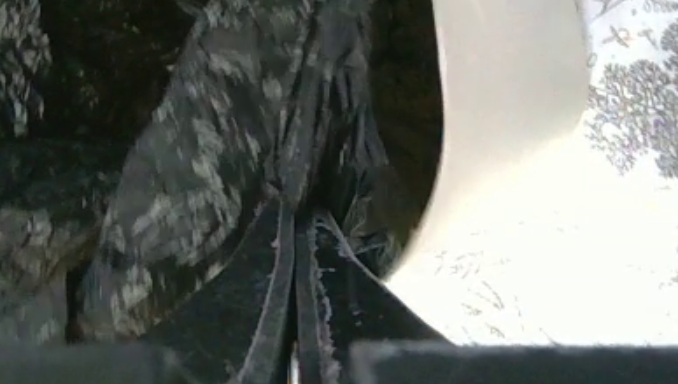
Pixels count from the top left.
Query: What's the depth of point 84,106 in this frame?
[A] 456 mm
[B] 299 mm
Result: B
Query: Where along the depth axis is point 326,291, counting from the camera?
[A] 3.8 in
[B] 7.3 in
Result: A
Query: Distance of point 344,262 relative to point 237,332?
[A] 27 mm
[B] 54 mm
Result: A
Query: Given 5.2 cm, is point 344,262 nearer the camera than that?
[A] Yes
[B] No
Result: B
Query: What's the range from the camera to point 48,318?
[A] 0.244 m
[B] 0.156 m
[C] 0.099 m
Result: A
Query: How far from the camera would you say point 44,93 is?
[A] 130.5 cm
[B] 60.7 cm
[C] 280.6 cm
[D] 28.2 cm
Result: D
